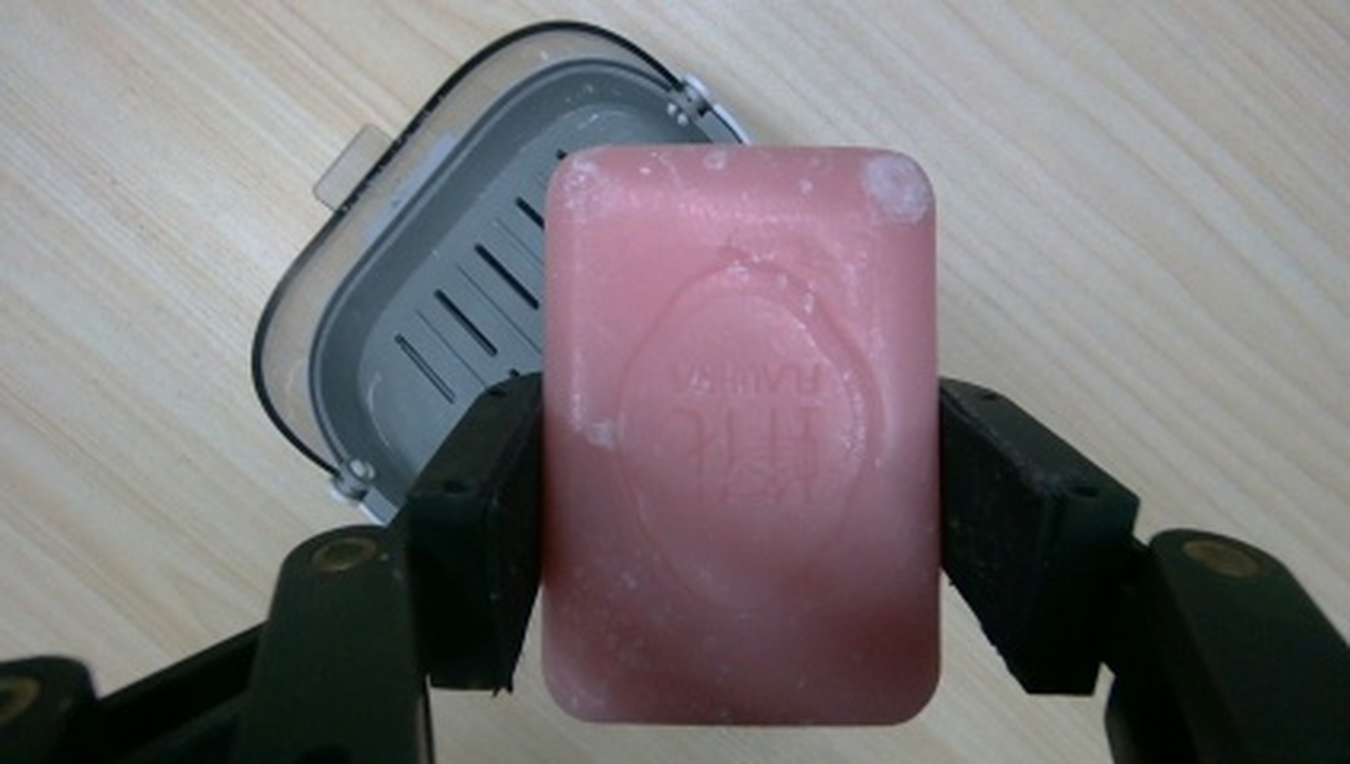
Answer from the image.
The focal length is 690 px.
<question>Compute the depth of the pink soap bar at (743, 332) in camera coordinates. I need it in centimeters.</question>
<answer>8 centimeters</answer>
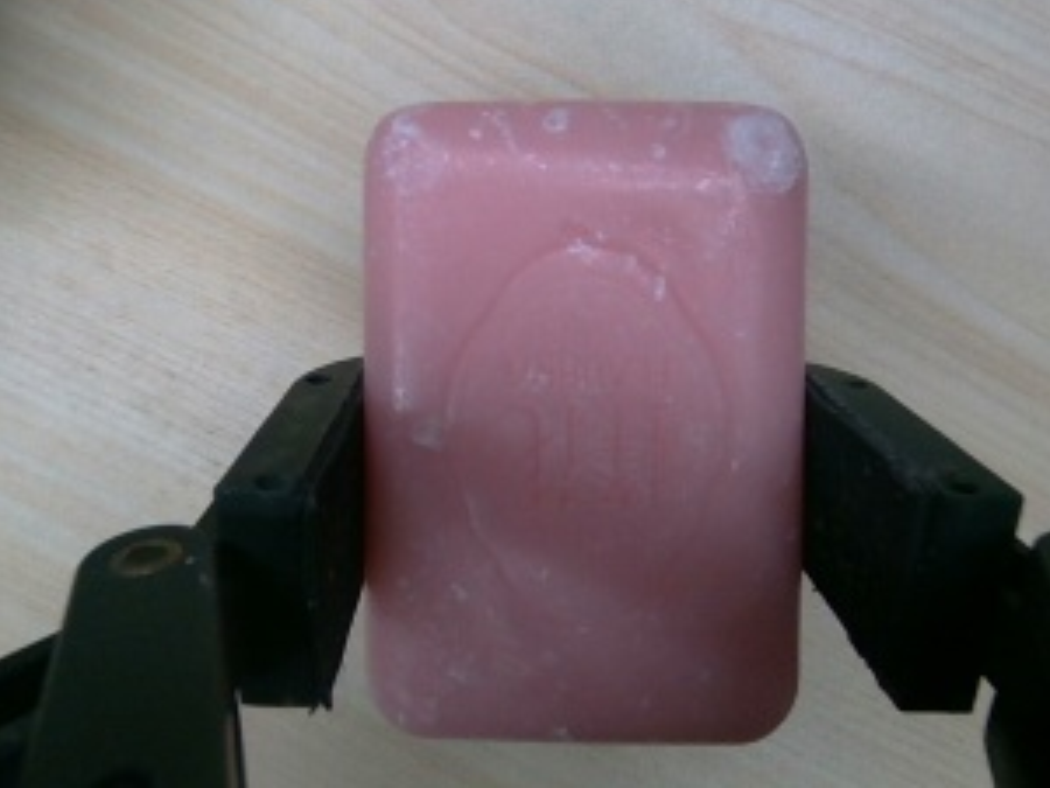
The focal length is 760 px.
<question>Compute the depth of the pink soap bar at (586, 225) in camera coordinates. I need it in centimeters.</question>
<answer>8 centimeters</answer>
